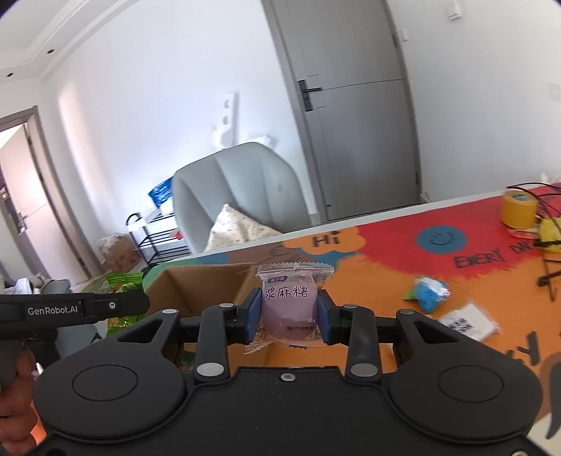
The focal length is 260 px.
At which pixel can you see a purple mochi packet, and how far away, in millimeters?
[289,307], 128 millimeters

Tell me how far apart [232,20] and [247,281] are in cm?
199.0

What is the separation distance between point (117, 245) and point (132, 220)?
1.129 ft

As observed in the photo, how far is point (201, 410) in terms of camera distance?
0.042 meters

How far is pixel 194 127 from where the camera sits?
1.832 metres

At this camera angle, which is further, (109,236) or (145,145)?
(109,236)

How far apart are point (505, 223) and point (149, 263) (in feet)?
8.447

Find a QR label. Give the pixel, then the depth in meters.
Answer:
(467, 320), 0.229 meters

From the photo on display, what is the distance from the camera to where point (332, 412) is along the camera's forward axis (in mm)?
43

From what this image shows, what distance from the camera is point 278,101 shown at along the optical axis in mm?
1725

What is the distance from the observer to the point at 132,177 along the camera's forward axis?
2.058m

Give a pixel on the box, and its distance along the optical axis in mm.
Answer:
(196, 284), 352 mm

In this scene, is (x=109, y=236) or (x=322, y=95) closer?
(x=322, y=95)

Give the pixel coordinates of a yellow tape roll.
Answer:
[519,208]

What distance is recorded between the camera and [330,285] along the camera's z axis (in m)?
0.398

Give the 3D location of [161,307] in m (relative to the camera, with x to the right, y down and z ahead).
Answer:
(-0.183, 0.110, 0.336)

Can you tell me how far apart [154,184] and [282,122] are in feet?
4.059

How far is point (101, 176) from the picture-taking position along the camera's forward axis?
2060 mm

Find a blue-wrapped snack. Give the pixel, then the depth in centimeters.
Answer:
[429,289], 29.5 centimeters

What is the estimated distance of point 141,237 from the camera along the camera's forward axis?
7.351ft

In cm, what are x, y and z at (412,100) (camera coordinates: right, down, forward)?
(92.4, -97.1, 161.4)

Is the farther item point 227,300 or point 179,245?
point 179,245
